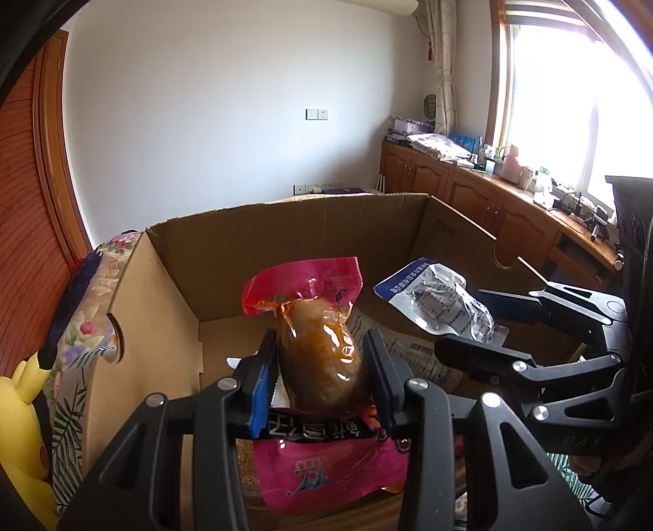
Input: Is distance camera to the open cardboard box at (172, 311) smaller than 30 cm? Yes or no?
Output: Yes.
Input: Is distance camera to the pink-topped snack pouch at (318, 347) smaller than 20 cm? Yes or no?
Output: Yes.
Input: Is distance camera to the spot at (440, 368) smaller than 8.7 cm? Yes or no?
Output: No.
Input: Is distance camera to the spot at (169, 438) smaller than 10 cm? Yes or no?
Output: Yes.
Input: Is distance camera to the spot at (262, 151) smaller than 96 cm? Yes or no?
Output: No.
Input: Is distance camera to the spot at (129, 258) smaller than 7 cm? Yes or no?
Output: No.
